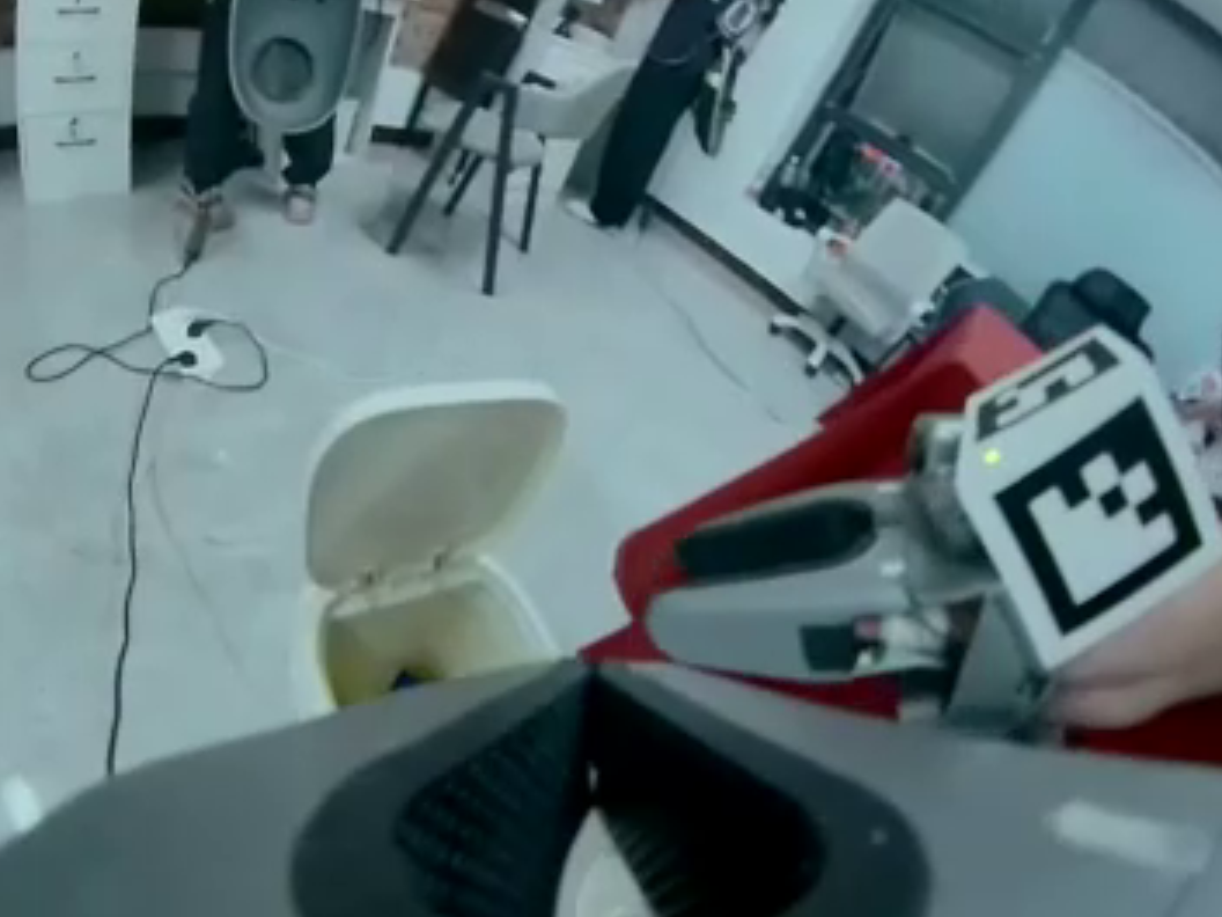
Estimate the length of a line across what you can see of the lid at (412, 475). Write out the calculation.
Physical span ≈ 18.0 cm
Opposite edges: (308, 505), (562, 433)
Span in the image = √((562 − 308)² + (505 − 433)²) = 264 px
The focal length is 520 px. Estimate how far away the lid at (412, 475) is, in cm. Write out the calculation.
Distance from the camera = focal length × physical span ÷ span in the image = 520 × 18.0 ÷ 264 = 35.5 cm
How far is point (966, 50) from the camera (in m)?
2.141
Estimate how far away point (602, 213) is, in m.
2.481
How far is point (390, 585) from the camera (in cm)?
43.7
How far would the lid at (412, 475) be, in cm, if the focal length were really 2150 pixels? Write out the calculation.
Distance from the camera = focal length × physical span ÷ span in the image = 2150 × 18.0 ÷ 264 = 146.6 cm
